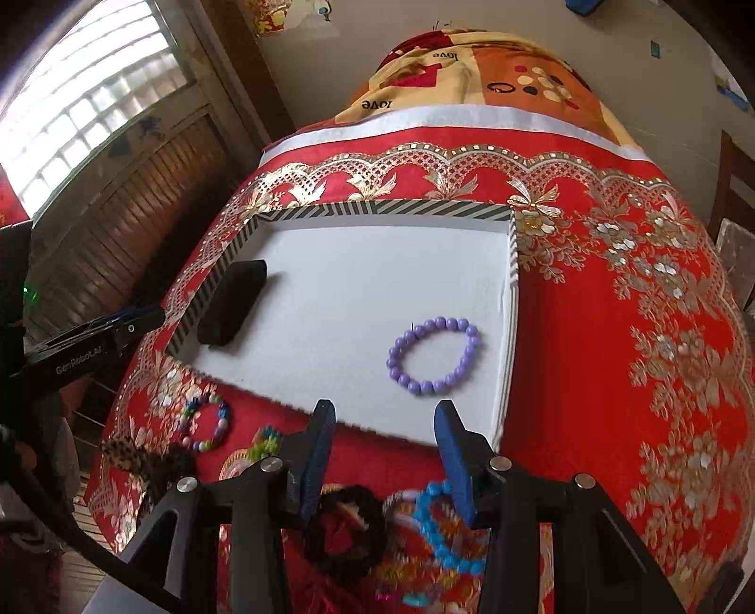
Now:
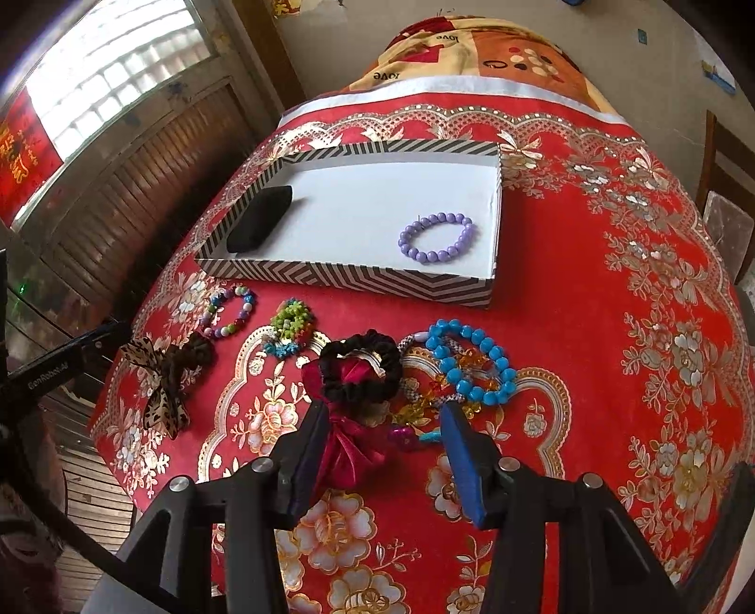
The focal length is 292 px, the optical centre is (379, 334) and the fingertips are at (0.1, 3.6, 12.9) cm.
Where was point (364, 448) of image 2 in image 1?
[347, 611]
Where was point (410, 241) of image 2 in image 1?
[401, 360]
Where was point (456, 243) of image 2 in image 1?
[457, 368]
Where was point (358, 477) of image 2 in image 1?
out of view
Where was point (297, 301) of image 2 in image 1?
[273, 433]
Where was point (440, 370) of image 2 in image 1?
[428, 542]
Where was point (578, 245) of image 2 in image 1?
[602, 352]
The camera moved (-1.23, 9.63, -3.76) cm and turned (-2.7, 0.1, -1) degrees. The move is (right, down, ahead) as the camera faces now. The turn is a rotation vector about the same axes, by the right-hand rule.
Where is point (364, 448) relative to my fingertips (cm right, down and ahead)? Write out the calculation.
Match in image 1: (347, 611)
Lens distortion: too large to triangulate
Depth ≈ 16.7 cm
Right of the camera ≈ -1.0 cm
Down from the camera ≈ 6.8 cm
From the fingertips = (right, down, depth) - fingertips = (-1.0, 6.8, 16.7) - (0.1, 3.6, 12.9) = (-1.1, 3.2, 3.8) cm
Between the fingers? no
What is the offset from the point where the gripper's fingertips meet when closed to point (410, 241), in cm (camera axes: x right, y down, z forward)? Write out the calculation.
Match in image 1: (401, 360)
Lens distortion: small
Without the rotation = (401, 360) rotated by (2.7, -0.1, 1) degrees = (400, 347)
Shift in y = 347 - 241 = 106 px
Pixels from centre = 347 - 334 = 13 px
Depth = (focal length × move down - pixels from centre × move ahead) / shift = (292 × 9.63 - 13 × (-3.76)) / 106 = (2811.96 - (-48.88)) / 106 = 2860.84 / 106 = 27.0 cm
Right of the camera ≈ 2.9 cm
Down from the camera ≈ -9.0 cm
From the fingertips = (right, down, depth) - fingertips = (2.9, -9.0, 27.0) - (0.1, 3.6, 12.9) = (2.8, -12.6, 14.1) cm
Between the fingers? no
